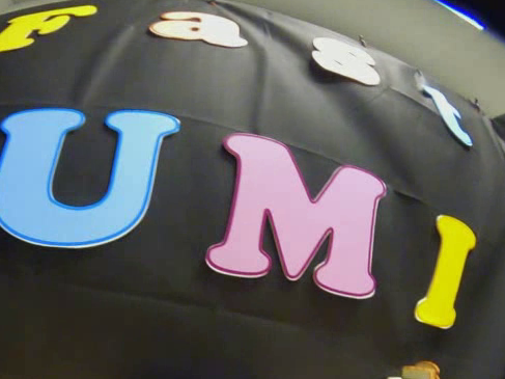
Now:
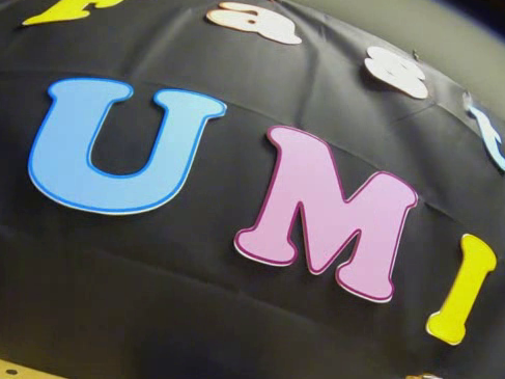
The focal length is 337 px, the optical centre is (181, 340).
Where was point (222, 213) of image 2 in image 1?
[190, 231]
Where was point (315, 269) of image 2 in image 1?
[292, 274]
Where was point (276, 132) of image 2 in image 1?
[233, 141]
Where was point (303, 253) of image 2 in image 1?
[277, 261]
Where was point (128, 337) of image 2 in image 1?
[115, 367]
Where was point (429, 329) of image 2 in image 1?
[418, 317]
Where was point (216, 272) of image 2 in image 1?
[192, 292]
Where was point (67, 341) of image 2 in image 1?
[56, 376]
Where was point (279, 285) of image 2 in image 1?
[258, 295]
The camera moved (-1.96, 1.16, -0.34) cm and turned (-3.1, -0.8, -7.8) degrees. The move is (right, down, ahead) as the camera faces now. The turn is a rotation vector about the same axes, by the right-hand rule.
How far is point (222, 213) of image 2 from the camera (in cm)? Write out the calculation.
Match in image 1: (190, 231)
Lens distortion: too large to triangulate
Depth ≈ 56.8 cm
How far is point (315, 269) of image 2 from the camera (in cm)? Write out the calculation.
Match in image 1: (292, 274)
Lens distortion: too large to triangulate
Depth ≈ 59.2 cm
